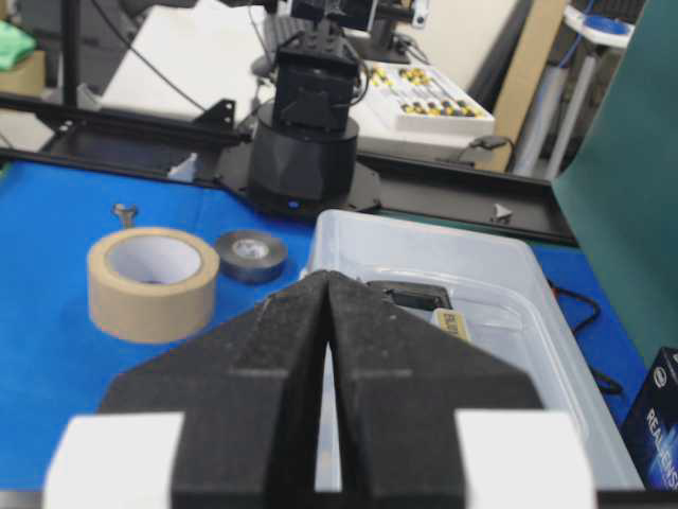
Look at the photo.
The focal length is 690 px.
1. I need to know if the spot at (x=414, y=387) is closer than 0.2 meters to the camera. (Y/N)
Y
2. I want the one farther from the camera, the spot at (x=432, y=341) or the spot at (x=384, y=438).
the spot at (x=432, y=341)
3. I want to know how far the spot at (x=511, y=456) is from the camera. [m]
about 0.077 meters
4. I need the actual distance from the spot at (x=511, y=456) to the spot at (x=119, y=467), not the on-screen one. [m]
about 0.042 meters
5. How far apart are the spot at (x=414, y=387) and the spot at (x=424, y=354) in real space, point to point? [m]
about 0.012 meters
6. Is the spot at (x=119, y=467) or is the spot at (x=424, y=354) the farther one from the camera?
the spot at (x=424, y=354)
